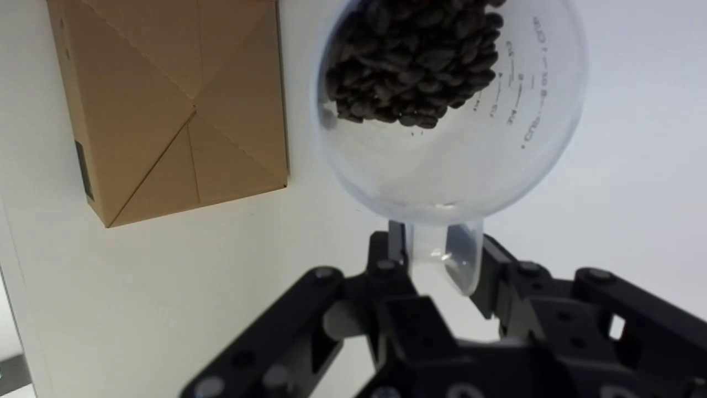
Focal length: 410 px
> Tell me how far into the scene the cardboard box near (181, 110) sits, measured from the camera. I need it in cm. Format: JSON
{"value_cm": 108.3}
> Which is closest to the camera between the surface at (222, 294) and the surface at (137, 262)? Format: JSON
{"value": "surface at (137, 262)"}
> Guess how far the surface at (585, 339) is from the lens. I need it in cm. Format: JSON
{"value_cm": 9.0}
